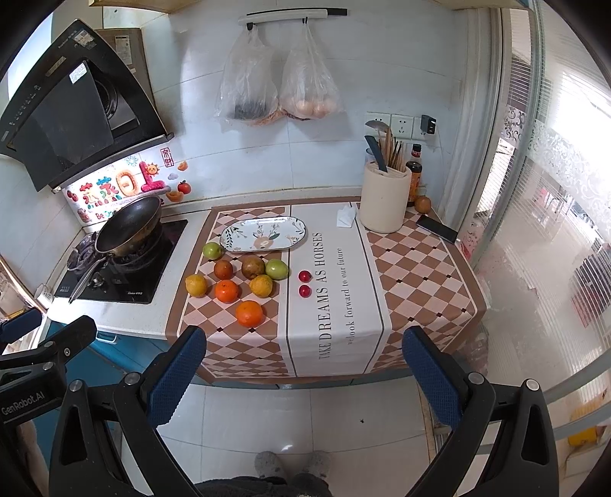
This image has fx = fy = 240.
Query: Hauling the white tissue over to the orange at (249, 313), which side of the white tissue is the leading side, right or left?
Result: Left
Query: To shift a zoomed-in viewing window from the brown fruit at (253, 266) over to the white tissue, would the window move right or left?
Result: Right
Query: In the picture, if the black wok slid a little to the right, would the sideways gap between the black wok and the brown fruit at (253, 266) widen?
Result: No
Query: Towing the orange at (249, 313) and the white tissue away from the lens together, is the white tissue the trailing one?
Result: No
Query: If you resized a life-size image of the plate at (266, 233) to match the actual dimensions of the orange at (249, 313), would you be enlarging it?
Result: No
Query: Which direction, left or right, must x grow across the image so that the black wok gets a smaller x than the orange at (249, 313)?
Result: Right
